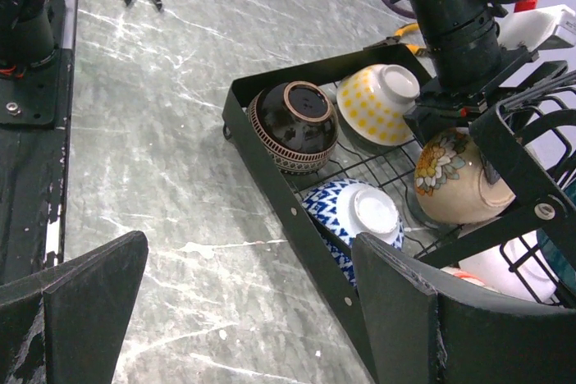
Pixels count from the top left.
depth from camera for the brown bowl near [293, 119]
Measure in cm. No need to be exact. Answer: 36 cm
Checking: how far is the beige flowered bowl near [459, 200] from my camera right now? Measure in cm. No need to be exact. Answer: 39 cm
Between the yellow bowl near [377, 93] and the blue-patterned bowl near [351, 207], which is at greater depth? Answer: the yellow bowl
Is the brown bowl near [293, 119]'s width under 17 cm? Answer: yes
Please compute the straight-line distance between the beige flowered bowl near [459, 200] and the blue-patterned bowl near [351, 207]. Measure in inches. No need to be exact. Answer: 6 in
